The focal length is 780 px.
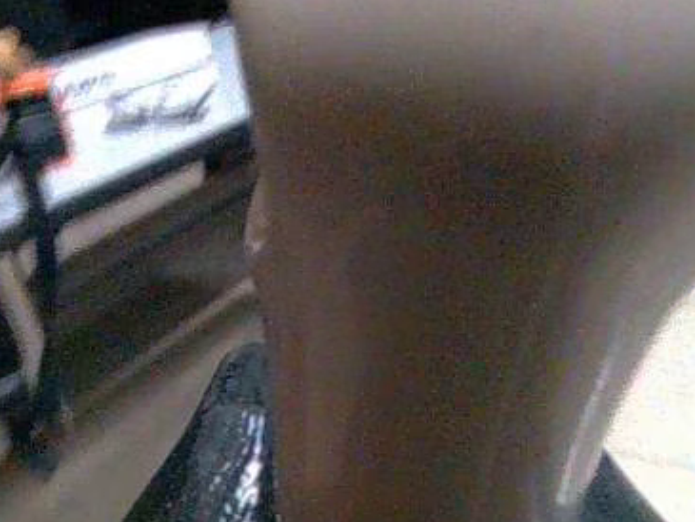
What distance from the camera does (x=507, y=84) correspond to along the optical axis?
5.6cm

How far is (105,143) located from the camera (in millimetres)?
792

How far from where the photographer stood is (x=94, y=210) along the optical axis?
26.42 inches

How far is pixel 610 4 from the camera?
57mm

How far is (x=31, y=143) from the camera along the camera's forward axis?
0.723 meters
